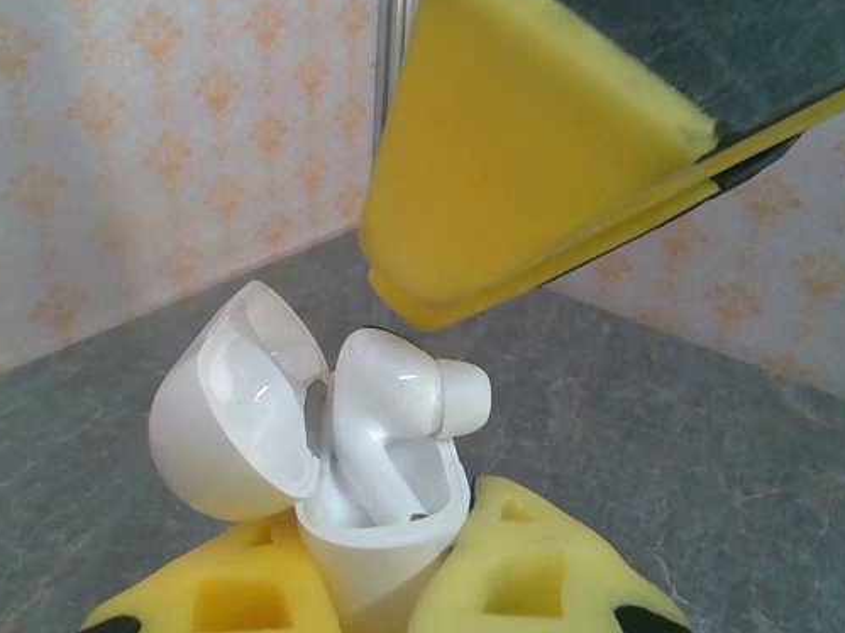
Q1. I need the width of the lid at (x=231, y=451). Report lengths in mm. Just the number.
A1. 20

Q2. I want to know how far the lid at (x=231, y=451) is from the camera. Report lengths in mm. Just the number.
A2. 70

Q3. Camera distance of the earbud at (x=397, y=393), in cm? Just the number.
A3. 8.4

